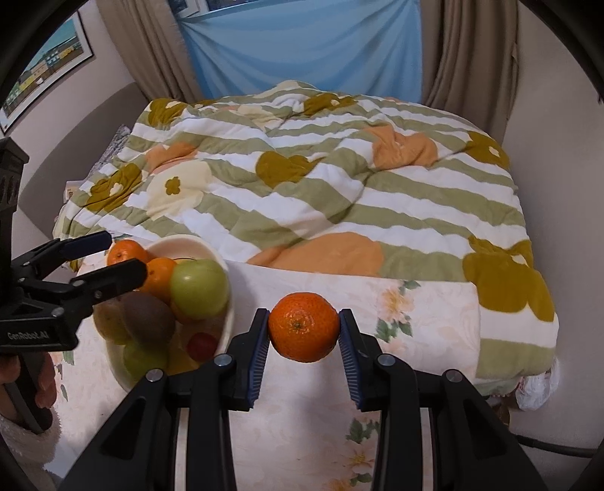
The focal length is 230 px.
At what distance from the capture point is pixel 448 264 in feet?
1.139

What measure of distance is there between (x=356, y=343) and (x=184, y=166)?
0.782 m

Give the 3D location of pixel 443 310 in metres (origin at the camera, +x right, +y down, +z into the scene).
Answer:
(0.138, 0.052, 0.194)

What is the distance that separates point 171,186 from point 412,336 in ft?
2.485

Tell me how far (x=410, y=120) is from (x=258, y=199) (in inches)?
25.04

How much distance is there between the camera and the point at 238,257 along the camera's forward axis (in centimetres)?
43.8

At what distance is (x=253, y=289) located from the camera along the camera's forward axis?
0.821ft

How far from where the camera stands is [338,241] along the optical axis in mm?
442

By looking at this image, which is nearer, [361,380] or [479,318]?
[361,380]

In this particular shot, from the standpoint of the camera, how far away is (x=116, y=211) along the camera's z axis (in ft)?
2.352

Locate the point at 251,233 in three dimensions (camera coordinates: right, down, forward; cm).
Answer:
(-10.2, -4.9, 45.7)

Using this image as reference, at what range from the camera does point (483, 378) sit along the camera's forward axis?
0.264 metres

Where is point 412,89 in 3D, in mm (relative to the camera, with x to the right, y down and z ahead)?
(591, -905, 893)

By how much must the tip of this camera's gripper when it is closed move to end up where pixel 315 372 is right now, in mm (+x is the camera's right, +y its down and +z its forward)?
(11, 68, 64)

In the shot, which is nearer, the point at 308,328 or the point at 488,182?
the point at 308,328

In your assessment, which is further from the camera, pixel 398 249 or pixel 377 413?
pixel 398 249

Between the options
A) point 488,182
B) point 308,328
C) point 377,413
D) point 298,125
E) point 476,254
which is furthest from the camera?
point 298,125

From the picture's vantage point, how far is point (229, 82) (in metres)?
1.103

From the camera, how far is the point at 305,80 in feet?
3.365

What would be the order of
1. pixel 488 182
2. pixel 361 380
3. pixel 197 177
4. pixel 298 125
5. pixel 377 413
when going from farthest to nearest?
pixel 298 125 > pixel 197 177 > pixel 488 182 > pixel 377 413 > pixel 361 380

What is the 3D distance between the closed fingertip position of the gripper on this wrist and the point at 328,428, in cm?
12.2

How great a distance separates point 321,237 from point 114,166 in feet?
3.522

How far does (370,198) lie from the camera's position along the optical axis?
1.775 ft

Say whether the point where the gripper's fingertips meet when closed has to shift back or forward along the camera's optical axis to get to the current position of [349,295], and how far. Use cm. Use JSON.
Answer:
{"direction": "forward", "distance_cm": 10.6}

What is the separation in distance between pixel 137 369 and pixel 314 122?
0.871 meters

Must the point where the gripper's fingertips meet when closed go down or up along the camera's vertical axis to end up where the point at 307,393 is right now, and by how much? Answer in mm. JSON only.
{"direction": "down", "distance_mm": 86}
